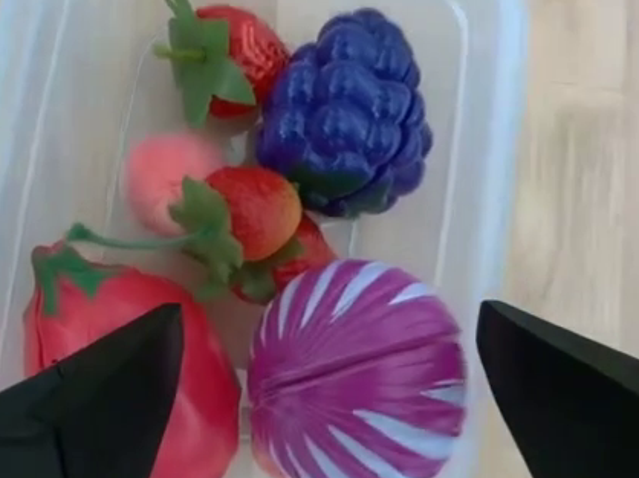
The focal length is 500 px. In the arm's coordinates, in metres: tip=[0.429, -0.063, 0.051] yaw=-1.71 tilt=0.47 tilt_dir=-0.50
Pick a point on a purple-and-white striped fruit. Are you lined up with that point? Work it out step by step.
Purple-and-white striped fruit: pixel (356, 362)
Where the gripper would land: (330, 323)
Error right in the picture ~ 0.002 m
Error up in the picture ~ -0.008 m
Picture right, in the arm's axes = (cos(yaw), sin(yaw)) = (cos(-1.71), sin(-1.71)) = (-0.139, -0.990)
Picture up, in the arm's axes = (-sin(yaw), cos(yaw)) = (0.990, -0.139)
Move = error right * picture right + error up * picture up = 0.002 * (-0.139, -0.990) + (-0.008) * (0.990, -0.139) = (-0.008, -0.001) m
New position = tip + move = (0.429, -0.063) + (-0.008, -0.001) = (0.421, -0.064) m
Length of the move = sqrt((-0.008)**2 + (-0.001)**2) = 0.008 m
Lined up (within 0.02 m)? 0.008 < 0.02, so yes
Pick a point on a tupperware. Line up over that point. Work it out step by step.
Tupperware: pixel (77, 95)
Where the gripper would land: (330, 323)
Error right in the picture ~ -0.067 m
Error up in the picture ~ 0.066 m
Picture right, in the arm's axes = (cos(yaw), sin(yaw)) = (cos(-1.71), sin(-1.71)) = (-0.139, -0.990)
Picture up, in the arm's axes = (-sin(yaw), cos(yaw)) = (0.990, -0.139)
Move = error right * picture right + error up * picture up = -0.067 * (-0.139, -0.990) + 0.066 * (0.990, -0.139) = (0.075, 0.057) m
New position = tip + move = (0.429, -0.063) + (0.075, 0.057) = (0.504, -0.006) m
Length of the move = sqrt(0.075**2 + 0.057**2) = 0.094 m
Lined up already (within 0.02 m)? 0.094 >= 0.02, so no
